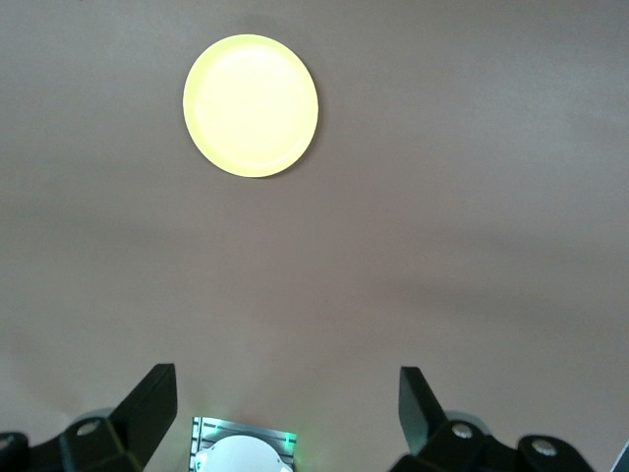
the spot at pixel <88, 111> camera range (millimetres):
544
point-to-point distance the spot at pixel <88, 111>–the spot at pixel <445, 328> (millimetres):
638
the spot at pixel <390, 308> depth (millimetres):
614
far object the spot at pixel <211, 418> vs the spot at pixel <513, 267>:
spot at pixel <211, 418>
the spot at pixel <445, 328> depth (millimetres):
620
